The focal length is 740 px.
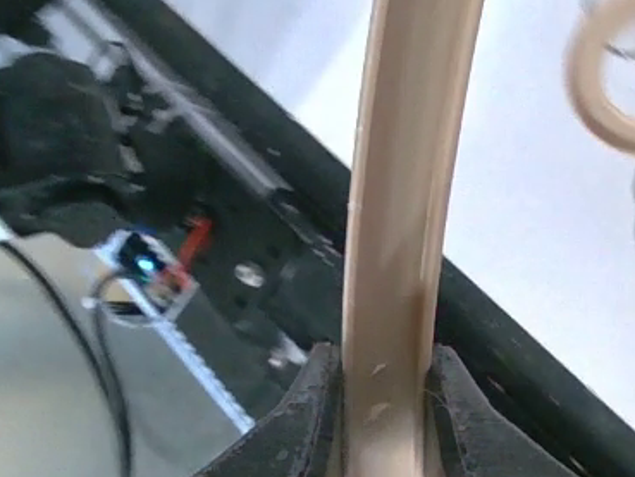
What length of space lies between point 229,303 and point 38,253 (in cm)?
18.6

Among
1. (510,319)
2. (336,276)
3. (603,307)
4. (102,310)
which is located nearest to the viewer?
(603,307)

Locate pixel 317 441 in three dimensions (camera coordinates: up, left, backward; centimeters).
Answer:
(-2.6, 0.0, -9.4)

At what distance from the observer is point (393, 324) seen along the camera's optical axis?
0.402ft

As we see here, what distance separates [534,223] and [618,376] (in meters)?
0.088

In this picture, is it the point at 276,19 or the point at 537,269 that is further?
the point at 276,19

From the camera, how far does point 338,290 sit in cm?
42.7

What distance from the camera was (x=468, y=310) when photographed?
393 millimetres

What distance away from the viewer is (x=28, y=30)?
0.265 m

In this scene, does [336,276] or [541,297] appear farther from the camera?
[336,276]

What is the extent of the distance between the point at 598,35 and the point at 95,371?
15.61 inches

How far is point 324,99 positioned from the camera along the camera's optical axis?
1.472ft

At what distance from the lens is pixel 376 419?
128 mm

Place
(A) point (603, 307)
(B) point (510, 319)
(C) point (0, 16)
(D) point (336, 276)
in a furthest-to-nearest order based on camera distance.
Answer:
(D) point (336, 276) → (B) point (510, 319) → (A) point (603, 307) → (C) point (0, 16)

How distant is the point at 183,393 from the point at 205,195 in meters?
0.132

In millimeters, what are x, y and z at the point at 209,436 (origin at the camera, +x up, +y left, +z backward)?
(-128, 69, -485)

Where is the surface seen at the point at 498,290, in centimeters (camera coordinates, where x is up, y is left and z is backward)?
(-2.7, -9.6, -38.4)

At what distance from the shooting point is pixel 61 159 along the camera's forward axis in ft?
1.197

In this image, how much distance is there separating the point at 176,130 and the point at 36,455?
10.85 inches

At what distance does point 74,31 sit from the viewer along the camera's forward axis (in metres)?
0.561

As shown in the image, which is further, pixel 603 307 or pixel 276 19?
pixel 276 19

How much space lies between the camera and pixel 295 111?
46.0 cm

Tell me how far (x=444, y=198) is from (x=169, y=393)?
0.415m
